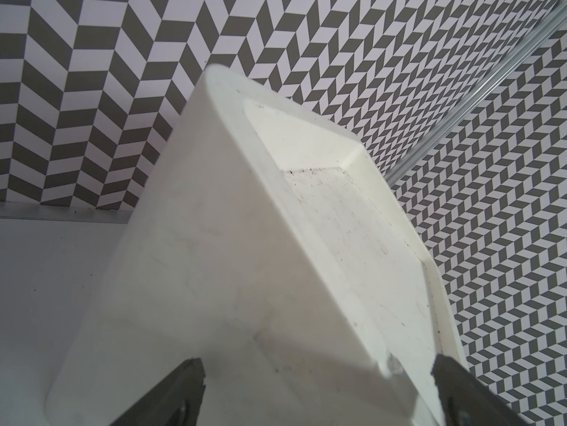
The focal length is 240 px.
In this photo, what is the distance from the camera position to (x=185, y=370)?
0.087 metres

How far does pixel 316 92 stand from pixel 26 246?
407 millimetres

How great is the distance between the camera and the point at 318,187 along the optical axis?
0.207m

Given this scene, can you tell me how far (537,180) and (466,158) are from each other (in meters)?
0.165

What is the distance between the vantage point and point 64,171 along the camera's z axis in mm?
307

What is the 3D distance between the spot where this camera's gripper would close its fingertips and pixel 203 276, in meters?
0.052

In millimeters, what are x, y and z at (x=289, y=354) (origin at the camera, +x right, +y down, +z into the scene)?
(3, 46, 80)

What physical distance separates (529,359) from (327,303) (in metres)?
0.824

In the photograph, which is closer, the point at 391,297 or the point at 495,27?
the point at 391,297

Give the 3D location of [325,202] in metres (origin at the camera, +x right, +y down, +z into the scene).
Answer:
(0.038, -0.007, 0.198)

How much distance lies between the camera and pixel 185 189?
94mm

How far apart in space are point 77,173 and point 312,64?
332 mm

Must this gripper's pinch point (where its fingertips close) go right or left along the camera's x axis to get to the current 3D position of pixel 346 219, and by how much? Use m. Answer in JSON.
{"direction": "right", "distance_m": 0.046}

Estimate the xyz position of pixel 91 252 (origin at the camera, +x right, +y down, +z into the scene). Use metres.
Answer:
(-0.229, 0.047, 0.310)

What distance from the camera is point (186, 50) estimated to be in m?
0.276

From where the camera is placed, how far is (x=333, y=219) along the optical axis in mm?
188

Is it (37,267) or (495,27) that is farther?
(495,27)

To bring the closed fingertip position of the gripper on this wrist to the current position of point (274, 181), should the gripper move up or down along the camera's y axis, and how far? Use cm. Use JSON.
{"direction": "up", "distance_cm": 6.6}

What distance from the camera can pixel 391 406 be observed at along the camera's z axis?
0.066m

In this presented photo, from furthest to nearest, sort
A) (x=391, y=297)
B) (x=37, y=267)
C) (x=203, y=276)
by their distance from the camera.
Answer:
(x=37, y=267) → (x=391, y=297) → (x=203, y=276)

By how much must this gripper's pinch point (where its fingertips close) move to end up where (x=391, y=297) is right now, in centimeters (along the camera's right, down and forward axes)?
(7.3, 0.4, 8.0)

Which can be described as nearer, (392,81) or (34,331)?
(34,331)

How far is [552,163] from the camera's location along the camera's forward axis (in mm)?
517

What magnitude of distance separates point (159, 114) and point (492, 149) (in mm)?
769

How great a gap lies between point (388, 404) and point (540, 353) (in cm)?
79.9

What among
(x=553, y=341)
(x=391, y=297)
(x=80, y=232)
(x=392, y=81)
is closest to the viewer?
(x=391, y=297)

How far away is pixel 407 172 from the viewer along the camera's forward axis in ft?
2.431
